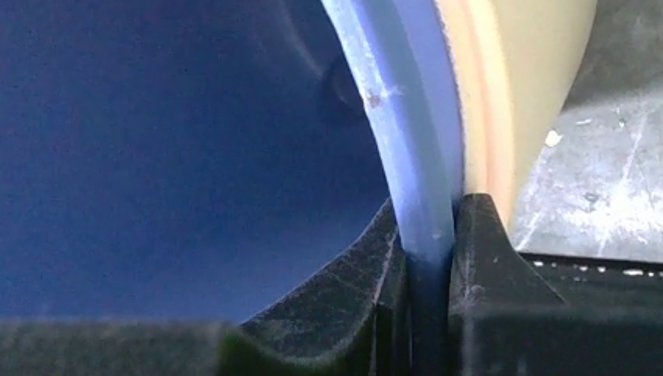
Query: How far would I have to move to get from the spot at pixel (451, 219) to the spot at pixel (295, 311) in a straight line? Report lengths in cm. Answer in JSON.
Result: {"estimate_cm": 3.9}
Query: How far would I have to move to get from the spot at pixel (304, 322) to the spot at pixel (100, 11) in a straight line? Report lengths in cm. Answer in JSON.
Result: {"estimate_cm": 20.6}
Query: How far would I have to move to get from the spot at pixel (39, 272) to the spot at pixel (414, 70) in a straight line? Report lengths in cm. Answer in JSON.
Result: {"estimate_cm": 19.9}
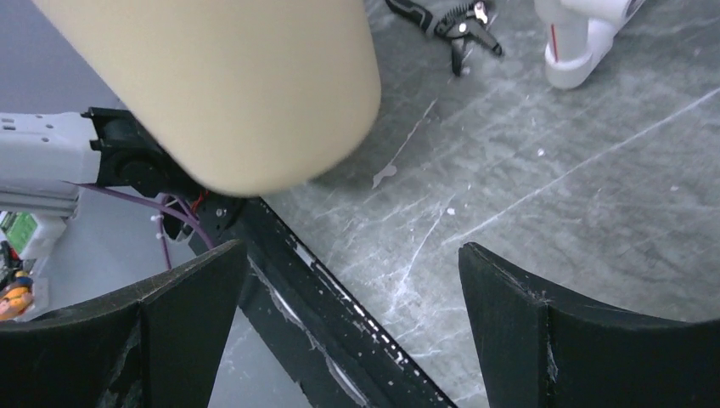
Query: How far would I have to move to get from the spot at pixel (383, 104) to the spot at pixel (425, 87) in a straight line? Report lengths in cm. Answer in JSON.
Result: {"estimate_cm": 5.0}
Query: How far would I have to move to get from the spot at pixel (619, 97) to the spot at pixel (324, 337) in a straight line? Report lengths in cm. Answer in JSON.
Result: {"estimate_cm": 35.8}
Query: How far would I have to move to get from the spot at pixel (464, 336) to the spot at pixel (259, 301) in a straight line? Report lengths in cm. Answer in JSON.
Result: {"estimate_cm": 24.5}
